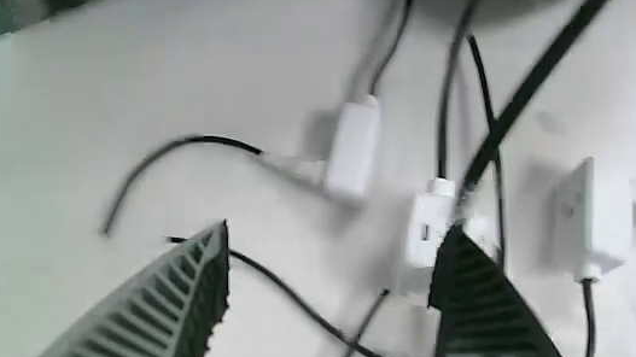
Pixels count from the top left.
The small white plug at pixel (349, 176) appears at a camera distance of 273 millimetres.
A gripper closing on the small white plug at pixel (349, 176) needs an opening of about 22 millimetres.
